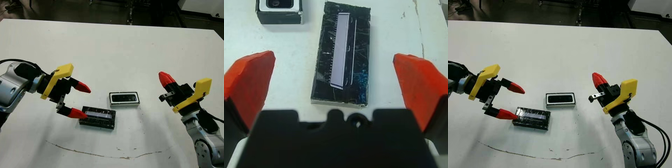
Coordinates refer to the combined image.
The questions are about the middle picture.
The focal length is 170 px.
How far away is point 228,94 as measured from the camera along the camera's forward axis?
7.3 cm

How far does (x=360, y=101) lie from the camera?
156mm

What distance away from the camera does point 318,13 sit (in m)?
0.205

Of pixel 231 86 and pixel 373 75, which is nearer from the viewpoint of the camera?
pixel 231 86

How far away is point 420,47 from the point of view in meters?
0.211

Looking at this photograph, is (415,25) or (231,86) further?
(415,25)

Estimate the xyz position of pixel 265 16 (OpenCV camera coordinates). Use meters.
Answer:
(-0.075, -0.072, 0.175)

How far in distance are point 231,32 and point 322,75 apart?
4.62 inches

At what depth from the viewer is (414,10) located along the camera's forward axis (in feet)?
0.744

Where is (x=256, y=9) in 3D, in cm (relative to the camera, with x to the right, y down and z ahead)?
(-8.2, -7.7, 16.9)

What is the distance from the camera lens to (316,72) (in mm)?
159

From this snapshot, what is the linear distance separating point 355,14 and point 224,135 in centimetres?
16.0

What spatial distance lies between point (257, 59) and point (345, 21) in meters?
0.111

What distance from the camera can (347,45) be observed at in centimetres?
17.0

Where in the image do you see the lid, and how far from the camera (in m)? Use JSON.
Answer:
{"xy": [341, 57], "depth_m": 0.165}

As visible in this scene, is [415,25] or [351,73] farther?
[415,25]

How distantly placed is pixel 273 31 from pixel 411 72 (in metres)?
0.157

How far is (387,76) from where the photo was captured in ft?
0.638
